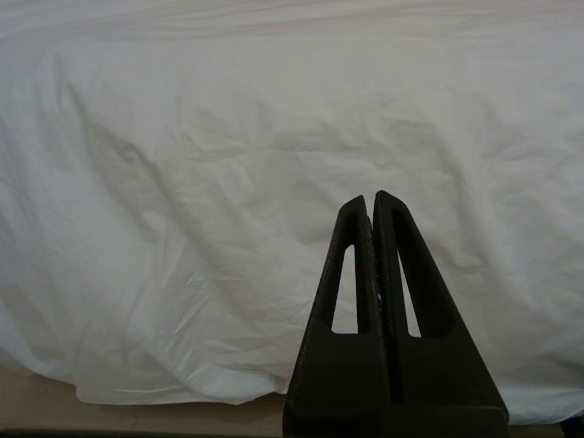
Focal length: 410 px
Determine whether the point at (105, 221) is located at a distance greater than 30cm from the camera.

Yes

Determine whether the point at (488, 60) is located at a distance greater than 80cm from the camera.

No

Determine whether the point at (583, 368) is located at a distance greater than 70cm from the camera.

No

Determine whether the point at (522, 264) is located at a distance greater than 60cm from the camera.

No

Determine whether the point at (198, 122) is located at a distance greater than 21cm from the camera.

Yes

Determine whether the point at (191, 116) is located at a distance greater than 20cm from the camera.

Yes

